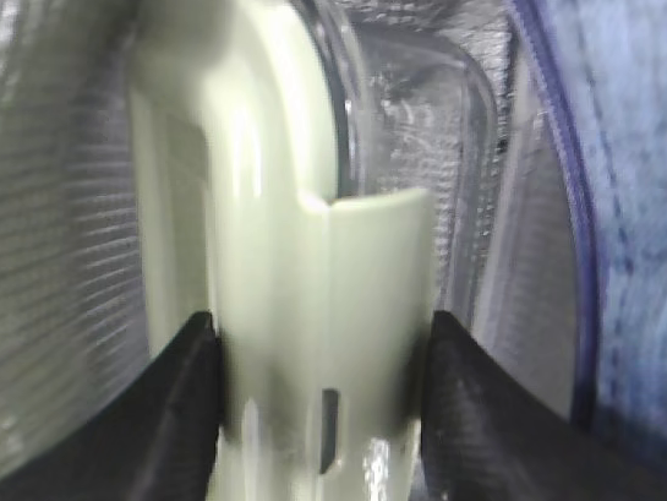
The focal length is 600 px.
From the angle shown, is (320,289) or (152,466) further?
(320,289)

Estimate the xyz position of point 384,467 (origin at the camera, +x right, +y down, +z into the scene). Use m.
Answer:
(0.009, 0.039, 0.109)

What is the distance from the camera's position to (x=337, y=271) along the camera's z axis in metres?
0.091

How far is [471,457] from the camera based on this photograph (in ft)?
0.272

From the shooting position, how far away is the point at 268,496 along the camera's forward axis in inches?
4.40

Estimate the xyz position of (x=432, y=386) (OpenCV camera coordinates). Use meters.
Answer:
(0.017, 0.023, 0.102)

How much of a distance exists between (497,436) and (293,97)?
0.053 m

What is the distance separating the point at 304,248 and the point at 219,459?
54 mm

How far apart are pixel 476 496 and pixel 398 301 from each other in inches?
1.19

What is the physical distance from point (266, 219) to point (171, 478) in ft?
0.126

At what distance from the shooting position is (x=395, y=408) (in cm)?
10.6

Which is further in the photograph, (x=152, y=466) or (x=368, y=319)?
(x=368, y=319)

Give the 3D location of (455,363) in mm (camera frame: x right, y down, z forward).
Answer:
(19, 18, 95)

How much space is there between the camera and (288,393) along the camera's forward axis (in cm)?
10.0

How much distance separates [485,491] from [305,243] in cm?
4.1

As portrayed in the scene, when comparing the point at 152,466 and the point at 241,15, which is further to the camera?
the point at 241,15

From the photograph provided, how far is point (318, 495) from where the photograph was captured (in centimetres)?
10.5

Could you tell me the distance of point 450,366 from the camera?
0.095m

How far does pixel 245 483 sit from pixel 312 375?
0.033 m

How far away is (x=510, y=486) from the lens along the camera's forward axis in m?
0.067

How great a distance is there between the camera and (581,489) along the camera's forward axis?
65mm
